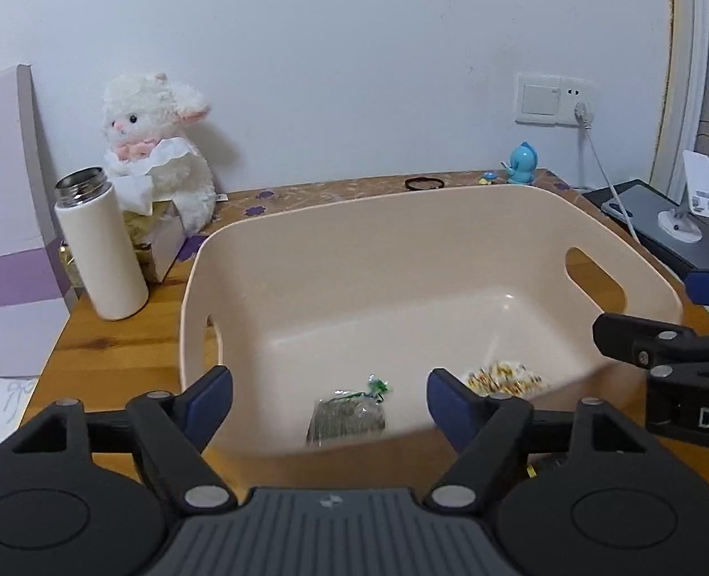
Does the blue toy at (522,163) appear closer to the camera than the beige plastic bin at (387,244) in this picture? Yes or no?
No
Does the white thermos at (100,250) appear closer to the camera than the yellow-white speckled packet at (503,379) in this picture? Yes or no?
No
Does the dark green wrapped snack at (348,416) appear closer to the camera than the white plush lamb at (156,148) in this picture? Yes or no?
Yes
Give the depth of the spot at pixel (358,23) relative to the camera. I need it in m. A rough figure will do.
0.52
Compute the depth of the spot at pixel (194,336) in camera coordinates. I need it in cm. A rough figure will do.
22
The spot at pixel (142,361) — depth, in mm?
348
